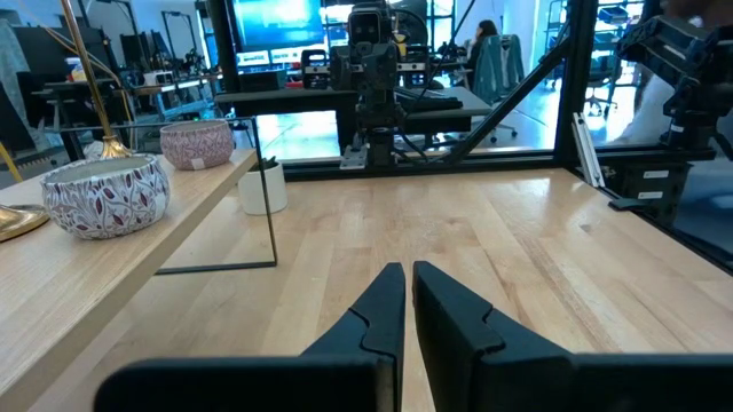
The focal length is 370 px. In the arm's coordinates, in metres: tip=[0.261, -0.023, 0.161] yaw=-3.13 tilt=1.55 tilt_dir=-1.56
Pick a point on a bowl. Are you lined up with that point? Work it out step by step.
Bowl: at (108, 193)
Spot straight below the gripper: below the image
Offset right in the image ≈ -0.150 m
Offset up in the image ≈ 0.090 m
Image right, in the arm's axes = (cos(yaw), sin(yaw)) = (cos(-3.13), sin(-3.13)) = (-1.000, -0.012)
Image up, in the arm's axes = (-sin(yaw), cos(yaw)) = (0.012, -1.000)
Move = offset right · image right + offset up · image up = -0.150 · (-1.000, -0.012) + 0.090 · (0.012, -1.000) = (0.151, -0.088) m
Goal = tip + move = (0.261, -0.023) + (0.151, -0.088) = (0.412, -0.111) m
Length of the move = √(0.151² + (-0.088)²) = 0.175 m
Lined up (within 0.02 m)? 0.175 ≥ 0.02, so no
